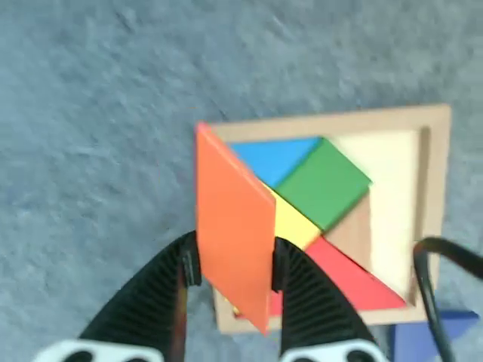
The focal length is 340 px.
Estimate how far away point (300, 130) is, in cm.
16.6
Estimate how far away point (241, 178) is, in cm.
10.9
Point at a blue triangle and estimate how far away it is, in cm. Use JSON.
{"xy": [272, 160], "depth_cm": 16.9}
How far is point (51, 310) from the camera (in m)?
0.201
